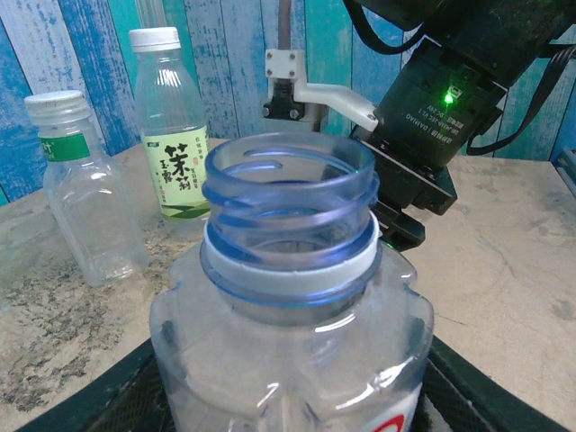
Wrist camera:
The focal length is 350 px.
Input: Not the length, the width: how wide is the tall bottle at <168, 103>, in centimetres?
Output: I'd say 5.8 centimetres.
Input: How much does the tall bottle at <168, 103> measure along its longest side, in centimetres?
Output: I'd guess 19.6 centimetres.
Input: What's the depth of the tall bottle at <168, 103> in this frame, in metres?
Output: 0.307 metres.
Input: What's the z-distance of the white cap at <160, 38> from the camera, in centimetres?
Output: Maybe 28.8 centimetres.
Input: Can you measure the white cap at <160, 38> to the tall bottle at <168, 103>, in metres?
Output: Best guess: 0.051 metres.
